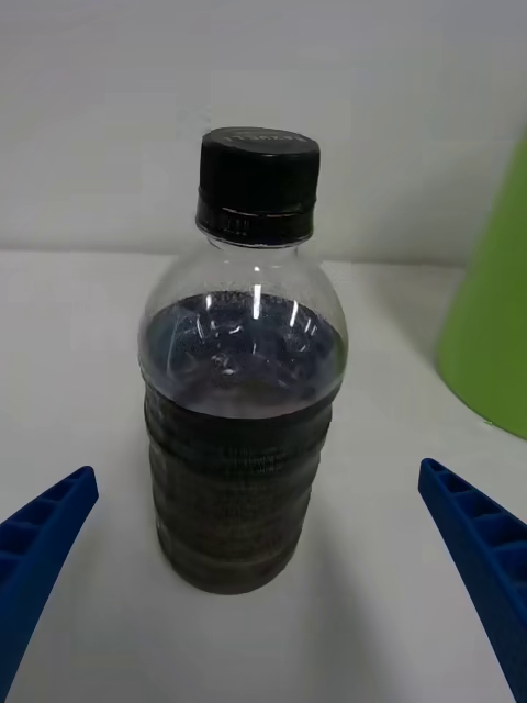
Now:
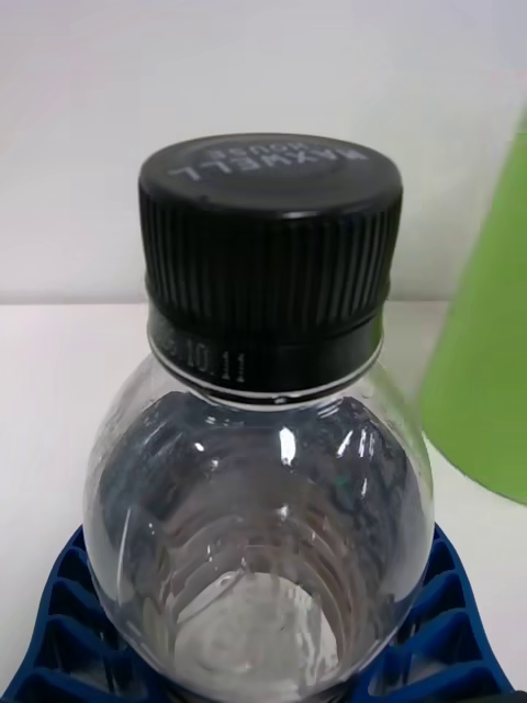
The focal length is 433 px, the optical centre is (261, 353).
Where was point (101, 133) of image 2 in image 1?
[145, 89]
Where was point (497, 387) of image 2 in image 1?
[506, 323]
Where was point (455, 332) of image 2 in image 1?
[469, 276]
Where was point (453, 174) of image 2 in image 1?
[480, 139]
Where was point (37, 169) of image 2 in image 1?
[86, 122]
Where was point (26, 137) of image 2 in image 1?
[78, 91]
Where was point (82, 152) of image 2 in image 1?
[127, 106]
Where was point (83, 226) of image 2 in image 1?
[125, 179]
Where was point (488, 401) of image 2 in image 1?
[496, 339]
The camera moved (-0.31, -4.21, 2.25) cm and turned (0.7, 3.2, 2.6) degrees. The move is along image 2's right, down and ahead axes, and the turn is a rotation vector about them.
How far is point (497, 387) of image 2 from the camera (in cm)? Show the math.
In image 1: (506, 323)
Lens distortion: small
With the camera's turn undone = (506, 323) rotated by (-0.7, -3.2, -2.6) degrees = (473, 319)
Disparity in y = 319 - 387 = -68 px
Pixels from centre = 319 - 353 = -34 px
Depth = (focal length * move down - pixels from centre * move ahead) / disparity = (433 * (-4.21) - (-34) * 2.25) / (-68) = (-1822.93 - (-76.5)) / (-68) = -1746.43 / (-68) = 25.7 cm
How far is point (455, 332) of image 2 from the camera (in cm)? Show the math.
In image 1: (469, 276)
Lens distortion: small
With the camera's turn undone = (469, 276) rotated by (-0.7, -3.2, -2.6) degrees = (436, 275)
Disparity in y = 275 - 332 = -57 px
Pixels from centre = 275 - 353 = -78 px
Depth = (focal length * move down - pixels from centre * move ahead) / disparity = (433 * (-4.21) - (-78) * 2.25) / (-57) = (-1822.93 - (-175.5)) / (-57) = -1647.43 / (-57) = 28.9 cm
